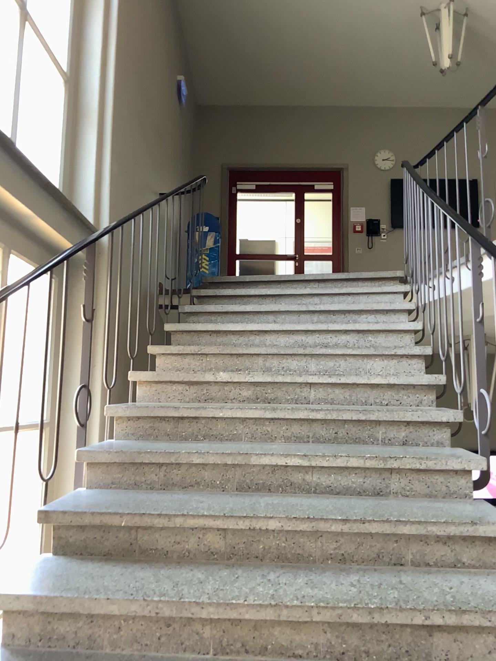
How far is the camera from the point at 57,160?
3.13 meters

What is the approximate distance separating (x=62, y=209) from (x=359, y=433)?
5.85ft

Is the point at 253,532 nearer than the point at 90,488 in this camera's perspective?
Yes

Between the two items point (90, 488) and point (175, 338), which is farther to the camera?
point (175, 338)

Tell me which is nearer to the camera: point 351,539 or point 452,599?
point 452,599

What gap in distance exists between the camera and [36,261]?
2703 millimetres

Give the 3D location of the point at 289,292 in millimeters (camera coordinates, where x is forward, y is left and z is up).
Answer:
(4156, -321, 239)

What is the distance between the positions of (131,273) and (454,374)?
1.84m

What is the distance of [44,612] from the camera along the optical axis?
5.11 ft

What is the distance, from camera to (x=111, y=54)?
3.53 metres

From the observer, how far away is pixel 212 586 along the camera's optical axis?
160cm

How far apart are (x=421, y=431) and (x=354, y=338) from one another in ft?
2.83

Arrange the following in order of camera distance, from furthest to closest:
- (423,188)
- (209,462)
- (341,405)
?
1. (423,188)
2. (341,405)
3. (209,462)

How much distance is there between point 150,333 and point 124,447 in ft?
6.34

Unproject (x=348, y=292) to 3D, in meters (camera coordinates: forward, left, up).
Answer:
(4.05, -0.75, 0.23)

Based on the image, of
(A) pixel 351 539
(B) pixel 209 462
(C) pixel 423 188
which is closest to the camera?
(A) pixel 351 539

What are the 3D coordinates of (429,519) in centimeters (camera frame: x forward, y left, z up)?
(182, -60, -65)

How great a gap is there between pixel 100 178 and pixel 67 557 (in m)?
2.35

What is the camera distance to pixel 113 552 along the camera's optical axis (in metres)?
1.87

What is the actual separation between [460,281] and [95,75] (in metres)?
2.56

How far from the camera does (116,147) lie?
3.77 m

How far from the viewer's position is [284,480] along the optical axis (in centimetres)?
216

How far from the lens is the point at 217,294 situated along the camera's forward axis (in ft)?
13.7
